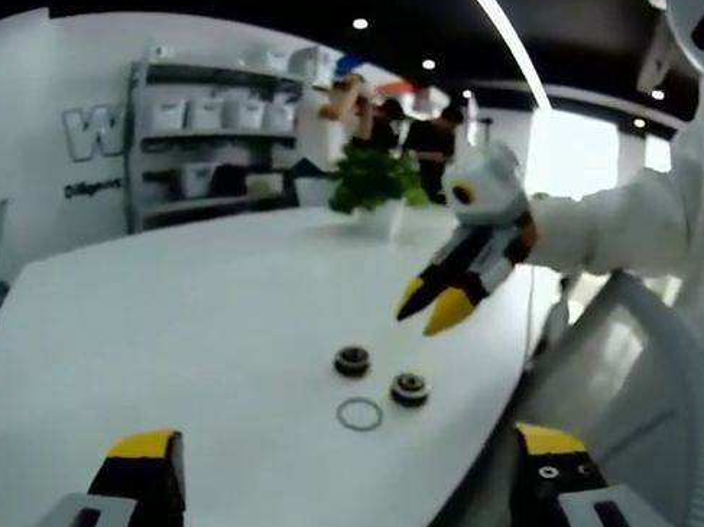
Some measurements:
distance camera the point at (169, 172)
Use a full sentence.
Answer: The z-distance from the camera to the point at (169, 172) is 2.21 m.
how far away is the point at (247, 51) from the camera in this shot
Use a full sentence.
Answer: The point at (247, 51) is at a depth of 2.34 m.
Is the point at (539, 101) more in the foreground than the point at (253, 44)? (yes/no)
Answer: No.
